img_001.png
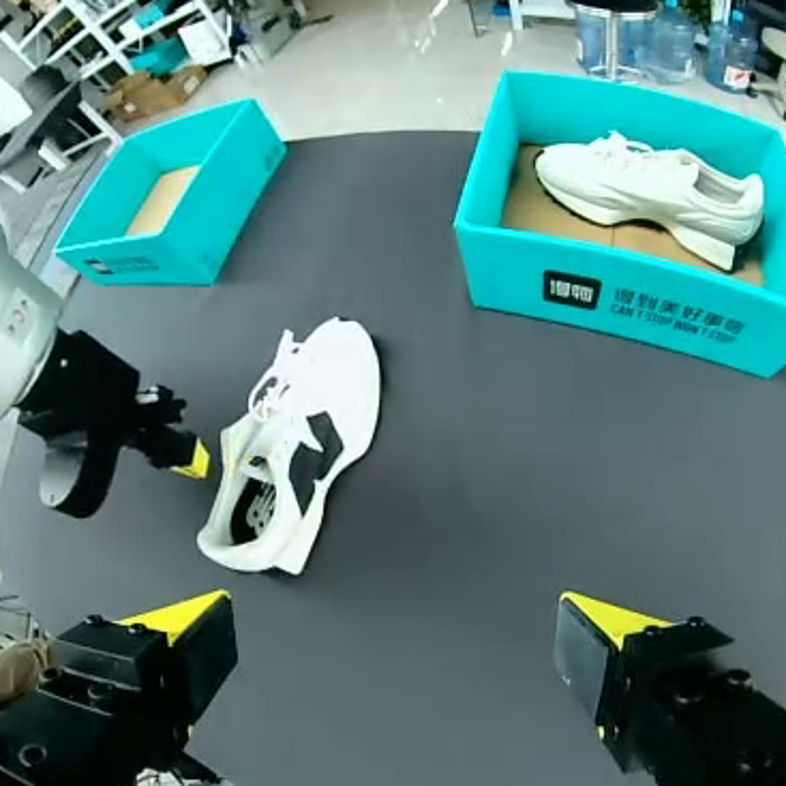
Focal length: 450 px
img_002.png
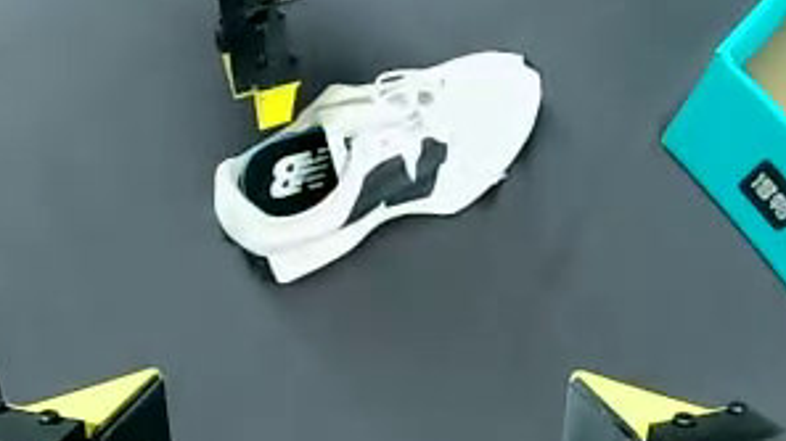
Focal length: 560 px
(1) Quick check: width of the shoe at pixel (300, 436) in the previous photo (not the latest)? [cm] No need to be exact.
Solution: 12
